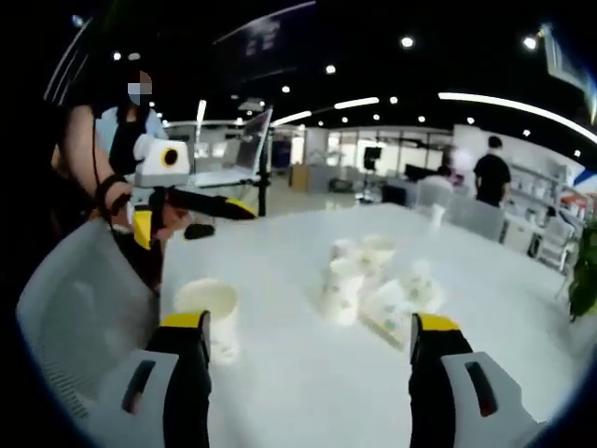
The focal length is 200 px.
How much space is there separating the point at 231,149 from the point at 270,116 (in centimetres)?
527.5

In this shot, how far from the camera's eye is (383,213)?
3.061 ft

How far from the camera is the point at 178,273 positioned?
338 millimetres

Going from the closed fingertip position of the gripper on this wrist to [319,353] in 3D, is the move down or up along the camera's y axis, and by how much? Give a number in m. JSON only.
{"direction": "down", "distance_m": 0.104}

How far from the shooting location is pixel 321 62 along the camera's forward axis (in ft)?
8.159

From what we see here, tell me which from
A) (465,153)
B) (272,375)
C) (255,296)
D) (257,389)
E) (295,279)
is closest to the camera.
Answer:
(257,389)

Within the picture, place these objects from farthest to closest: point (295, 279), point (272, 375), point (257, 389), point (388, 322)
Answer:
point (295, 279) > point (388, 322) > point (272, 375) > point (257, 389)

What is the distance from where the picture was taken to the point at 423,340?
72 millimetres

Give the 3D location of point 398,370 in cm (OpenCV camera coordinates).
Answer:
(11.3, 17.9, 18.0)

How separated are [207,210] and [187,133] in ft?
20.099

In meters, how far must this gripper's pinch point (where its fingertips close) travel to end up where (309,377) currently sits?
0.126

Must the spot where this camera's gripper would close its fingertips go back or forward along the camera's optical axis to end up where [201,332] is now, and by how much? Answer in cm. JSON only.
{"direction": "back", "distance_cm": 5.1}

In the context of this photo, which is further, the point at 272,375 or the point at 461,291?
the point at 461,291

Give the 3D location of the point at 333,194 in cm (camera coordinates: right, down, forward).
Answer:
(67.9, -89.5, 533.8)

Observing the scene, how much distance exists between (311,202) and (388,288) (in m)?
4.255

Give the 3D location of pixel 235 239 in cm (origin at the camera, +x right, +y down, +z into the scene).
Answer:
(-20.2, 3.3, 52.0)

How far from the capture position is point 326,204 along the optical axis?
168.23 inches

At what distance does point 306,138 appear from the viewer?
5.298 meters

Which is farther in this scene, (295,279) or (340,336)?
(295,279)

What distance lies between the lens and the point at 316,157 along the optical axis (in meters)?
5.414

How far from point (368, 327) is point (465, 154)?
10.547 feet

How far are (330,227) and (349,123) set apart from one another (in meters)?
5.600

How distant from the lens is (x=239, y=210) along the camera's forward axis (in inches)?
9.81

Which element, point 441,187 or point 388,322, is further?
point 441,187

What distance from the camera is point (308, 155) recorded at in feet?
17.726

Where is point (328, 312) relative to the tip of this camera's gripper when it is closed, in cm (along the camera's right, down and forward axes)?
(1.8, 7.0, 14.4)

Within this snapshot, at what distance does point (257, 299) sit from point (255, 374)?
0.471 ft
